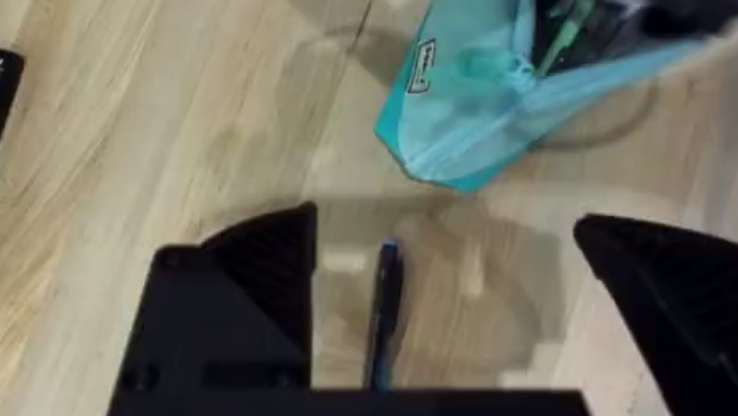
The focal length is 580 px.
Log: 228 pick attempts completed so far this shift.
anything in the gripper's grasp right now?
No, the jaws are open and not gripping anything.

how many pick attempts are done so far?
228 pick attempts are done so far.

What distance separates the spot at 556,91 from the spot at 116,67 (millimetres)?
282 mm

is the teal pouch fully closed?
No, it's open and you can see things inside.

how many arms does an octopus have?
An octopus has eight arms.

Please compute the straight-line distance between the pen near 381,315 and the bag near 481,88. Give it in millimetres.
152 mm

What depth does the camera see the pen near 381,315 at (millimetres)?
362 mm

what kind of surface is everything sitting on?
It's a light wood-grain surface.

